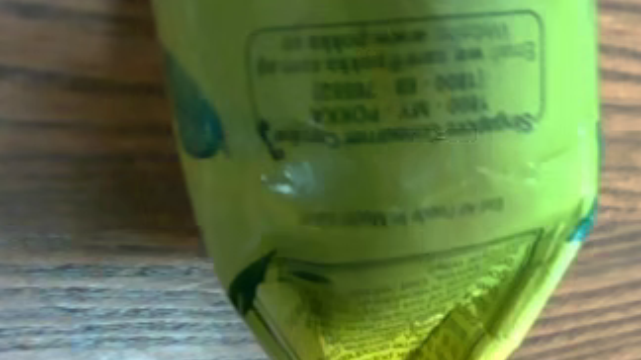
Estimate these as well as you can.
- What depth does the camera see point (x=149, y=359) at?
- about 12.2 centimetres
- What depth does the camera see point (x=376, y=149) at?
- about 7.6 centimetres
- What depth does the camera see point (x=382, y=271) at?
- about 7.8 centimetres
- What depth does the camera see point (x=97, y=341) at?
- about 11.9 centimetres
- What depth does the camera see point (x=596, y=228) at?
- about 14.0 centimetres
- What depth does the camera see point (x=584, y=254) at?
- about 14.1 centimetres
